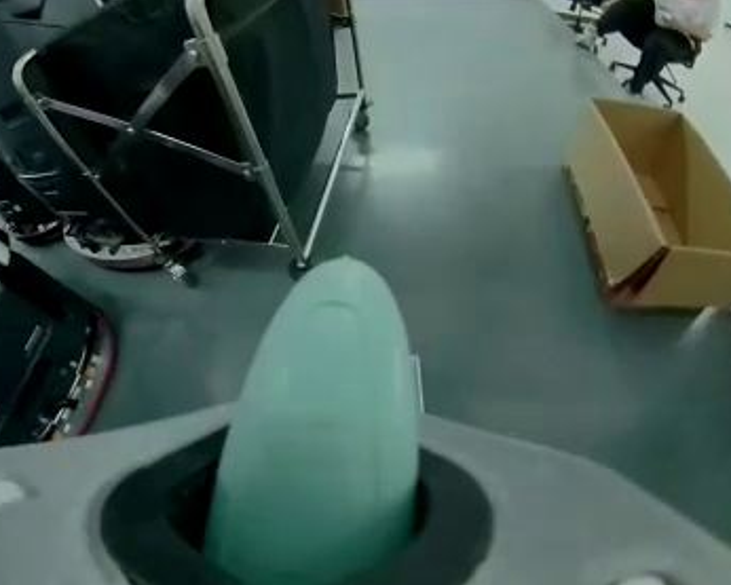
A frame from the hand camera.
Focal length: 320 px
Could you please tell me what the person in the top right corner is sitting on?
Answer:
A wheeled chair
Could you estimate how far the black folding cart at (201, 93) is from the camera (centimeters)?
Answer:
It's 37.4 cm away.
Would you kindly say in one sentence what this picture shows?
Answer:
It shows an indoor floor seen from above a pale green, rounded part, with a black fabric cart and dark machines on the left, and an open cardboard box and a seated person on the right.
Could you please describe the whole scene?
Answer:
The view looks down past a pale green, rounded piece set in a grey and black mount, over a smooth grey-green floor. On the left are a metal-framed cart with black fabric and some dark machines with rounded bases, while an open cardboard box sits on the right. In the top right corner, a partly visible person is sitting on a wheeled chair.
